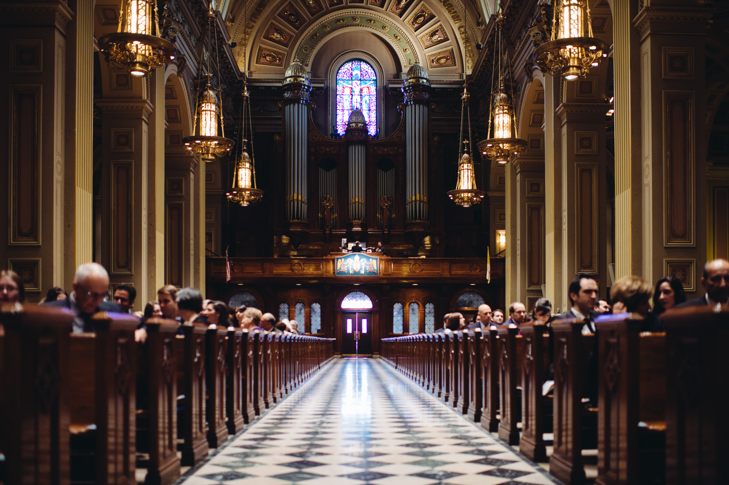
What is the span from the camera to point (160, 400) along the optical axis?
4324mm

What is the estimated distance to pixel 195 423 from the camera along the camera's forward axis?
17.1 feet

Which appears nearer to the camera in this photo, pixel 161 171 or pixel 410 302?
pixel 161 171

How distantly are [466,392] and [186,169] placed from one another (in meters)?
11.6

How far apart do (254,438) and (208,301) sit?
5.13ft

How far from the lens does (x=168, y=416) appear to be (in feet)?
15.0

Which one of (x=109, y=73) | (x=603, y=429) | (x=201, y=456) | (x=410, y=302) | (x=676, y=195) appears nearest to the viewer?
(x=603, y=429)

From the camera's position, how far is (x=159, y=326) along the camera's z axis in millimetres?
4258

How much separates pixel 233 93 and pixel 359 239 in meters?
6.83

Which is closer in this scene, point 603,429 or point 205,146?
point 603,429

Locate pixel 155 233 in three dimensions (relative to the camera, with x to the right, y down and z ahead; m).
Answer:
(-4.06, -0.17, 13.91)

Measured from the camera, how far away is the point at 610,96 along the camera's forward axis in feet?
59.0

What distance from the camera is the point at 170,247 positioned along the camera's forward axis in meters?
17.7

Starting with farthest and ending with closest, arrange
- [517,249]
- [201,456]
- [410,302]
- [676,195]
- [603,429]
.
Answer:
[410,302] > [517,249] > [676,195] > [201,456] > [603,429]

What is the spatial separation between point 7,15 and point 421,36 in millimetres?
19728

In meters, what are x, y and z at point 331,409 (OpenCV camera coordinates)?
(-0.41, 2.03, 8.69)

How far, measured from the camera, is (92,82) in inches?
399

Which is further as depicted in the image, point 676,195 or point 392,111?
point 392,111

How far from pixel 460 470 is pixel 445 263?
736 inches

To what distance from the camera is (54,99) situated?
29.9 ft

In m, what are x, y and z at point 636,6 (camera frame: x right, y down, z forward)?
(3.65, -3.16, 9.59)

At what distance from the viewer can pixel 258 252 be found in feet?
83.8

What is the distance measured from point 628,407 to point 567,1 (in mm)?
6747
